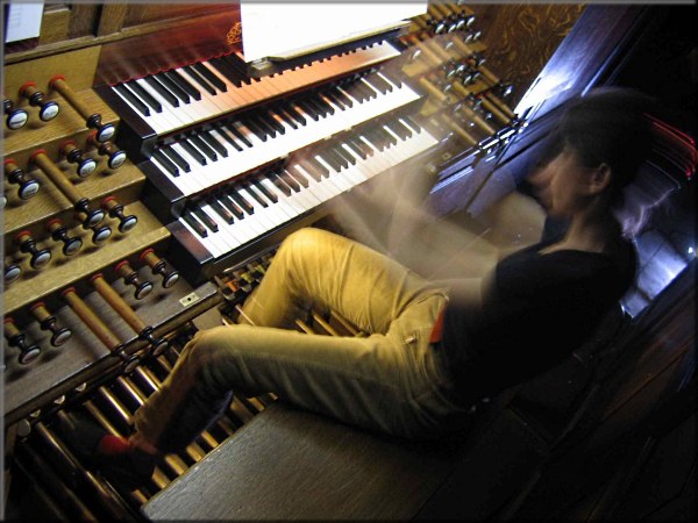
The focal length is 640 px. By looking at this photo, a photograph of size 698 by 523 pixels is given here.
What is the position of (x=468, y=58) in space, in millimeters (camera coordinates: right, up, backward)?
(599, 1020, -3219)

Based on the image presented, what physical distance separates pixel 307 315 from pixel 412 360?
0.68 m

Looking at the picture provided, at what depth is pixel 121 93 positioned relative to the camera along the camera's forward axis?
6.59 ft

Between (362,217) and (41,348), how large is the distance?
4.47ft

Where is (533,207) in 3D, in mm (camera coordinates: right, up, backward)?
(1087, 319, -3777)

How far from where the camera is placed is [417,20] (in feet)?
9.59

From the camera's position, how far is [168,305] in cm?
202

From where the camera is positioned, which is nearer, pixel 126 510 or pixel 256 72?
pixel 126 510

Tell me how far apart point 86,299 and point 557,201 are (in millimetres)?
1400

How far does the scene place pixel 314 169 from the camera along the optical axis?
8.13 feet

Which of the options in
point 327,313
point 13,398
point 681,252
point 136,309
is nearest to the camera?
point 13,398

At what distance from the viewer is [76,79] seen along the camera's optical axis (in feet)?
6.18

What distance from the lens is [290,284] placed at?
2.21 meters

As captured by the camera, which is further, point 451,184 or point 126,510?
point 451,184

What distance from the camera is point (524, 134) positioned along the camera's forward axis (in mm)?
3771

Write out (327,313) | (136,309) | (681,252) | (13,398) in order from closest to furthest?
(13,398), (136,309), (327,313), (681,252)

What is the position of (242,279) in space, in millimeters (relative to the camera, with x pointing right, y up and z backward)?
(-381, -64, -2291)

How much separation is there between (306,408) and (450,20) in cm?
211

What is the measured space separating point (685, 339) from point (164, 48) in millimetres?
2070

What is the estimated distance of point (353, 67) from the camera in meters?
2.66

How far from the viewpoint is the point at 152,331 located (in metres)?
1.94

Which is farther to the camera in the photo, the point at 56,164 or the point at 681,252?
the point at 681,252

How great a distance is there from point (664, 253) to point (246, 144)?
212 cm
